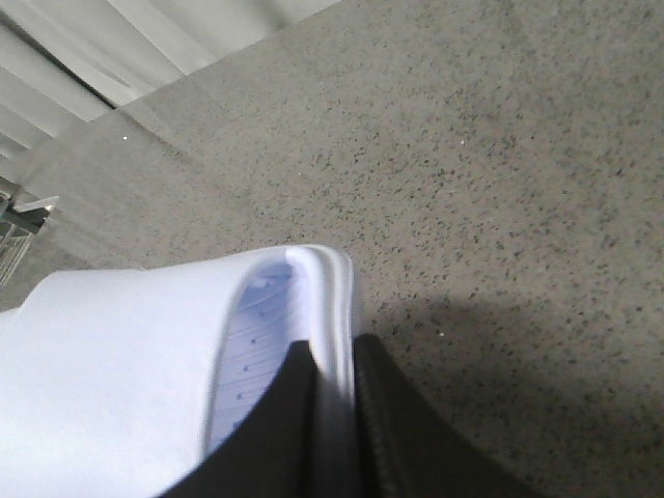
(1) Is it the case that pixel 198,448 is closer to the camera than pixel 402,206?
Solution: Yes.
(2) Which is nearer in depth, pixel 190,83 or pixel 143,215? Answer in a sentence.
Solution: Looking at pixel 190,83 and pixel 143,215, what sits nearer the lens is pixel 143,215.
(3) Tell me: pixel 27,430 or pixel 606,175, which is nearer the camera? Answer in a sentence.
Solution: From the camera's viewpoint, the closer of pixel 27,430 and pixel 606,175 is pixel 27,430.
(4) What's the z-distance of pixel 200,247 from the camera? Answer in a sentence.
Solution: The distance between the lens and pixel 200,247 is 440 mm.
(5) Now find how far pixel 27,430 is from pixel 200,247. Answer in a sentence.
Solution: Between pixel 200,247 and pixel 27,430, the distance is 303 mm.
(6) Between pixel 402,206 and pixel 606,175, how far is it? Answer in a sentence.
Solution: Pixel 606,175 and pixel 402,206 are 113 mm apart.
